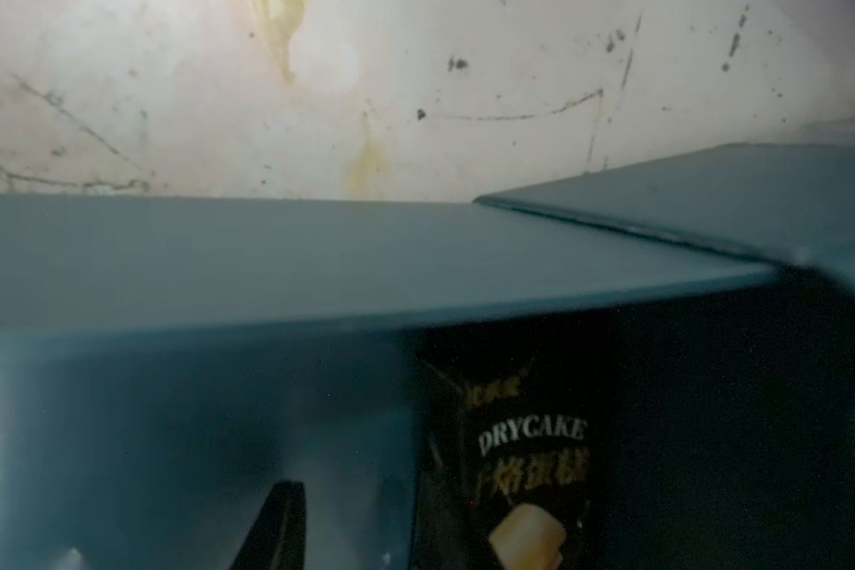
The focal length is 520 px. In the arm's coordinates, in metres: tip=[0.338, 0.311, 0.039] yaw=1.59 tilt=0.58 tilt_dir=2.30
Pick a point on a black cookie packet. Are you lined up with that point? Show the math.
Black cookie packet: pixel (532, 479)
Going straight down, the gripper lands at: (326, 463)
Offset right in the picture ~ 0.038 m
Offset up in the picture ~ -0.002 m
Picture right, in the arm's axes = (cos(yaw), sin(yaw)) = (cos(1.59), sin(1.59)) = (-0.019, 1.000)
Picture up, in the arm's axes = (-sin(yaw), cos(yaw)) = (-1.000, -0.019)
Move = offset right * picture right + offset up * picture up = 0.038 * (-0.019, 1.000) + (-0.002) * (-1.000, -0.019) = (0.001, 0.038) m
Target = tip + move = (0.338, 0.311) + (0.001, 0.038) = (0.339, 0.349) m
Distance to move = sqrt(0.001**2 + 0.038**2) = 0.038 m
Lined up (within 0.02 m)? 0.038 >= 0.02, so no
